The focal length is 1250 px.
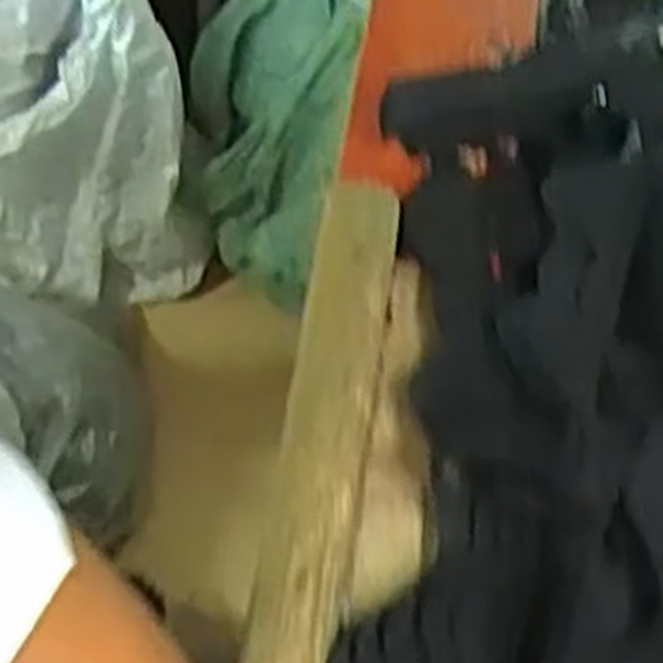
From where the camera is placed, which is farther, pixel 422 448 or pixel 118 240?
pixel 118 240

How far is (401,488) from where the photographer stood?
0.608 meters

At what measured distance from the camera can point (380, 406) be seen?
2.132ft

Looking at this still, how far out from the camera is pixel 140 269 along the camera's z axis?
186.5 centimetres

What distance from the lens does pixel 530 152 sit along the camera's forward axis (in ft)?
2.509

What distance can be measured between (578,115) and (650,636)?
32.9cm

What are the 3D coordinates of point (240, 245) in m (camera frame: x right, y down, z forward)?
(-0.128, -0.120, 1.766)

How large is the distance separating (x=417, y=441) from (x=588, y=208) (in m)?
0.180

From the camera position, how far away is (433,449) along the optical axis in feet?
2.011

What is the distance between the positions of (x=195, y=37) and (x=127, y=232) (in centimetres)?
27.7

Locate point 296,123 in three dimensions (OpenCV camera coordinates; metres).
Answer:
(-0.045, -0.267, 1.631)

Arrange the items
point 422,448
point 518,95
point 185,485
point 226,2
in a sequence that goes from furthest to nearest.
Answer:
point 185,485
point 226,2
point 518,95
point 422,448

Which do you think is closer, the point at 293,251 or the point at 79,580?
the point at 79,580

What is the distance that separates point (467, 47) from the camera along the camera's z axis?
833 mm

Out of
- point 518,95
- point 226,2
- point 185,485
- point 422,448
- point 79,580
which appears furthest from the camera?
point 185,485

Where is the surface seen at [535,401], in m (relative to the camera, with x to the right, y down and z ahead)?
(0.100, 0.035, 0.617)

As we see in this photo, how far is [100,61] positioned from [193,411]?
0.531m

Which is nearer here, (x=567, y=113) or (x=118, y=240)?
(x=567, y=113)

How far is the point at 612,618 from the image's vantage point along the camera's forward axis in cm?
58.1

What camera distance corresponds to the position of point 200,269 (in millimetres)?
1844

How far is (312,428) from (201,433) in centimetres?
118.3

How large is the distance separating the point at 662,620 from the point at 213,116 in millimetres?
1271

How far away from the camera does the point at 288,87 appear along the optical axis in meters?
1.606
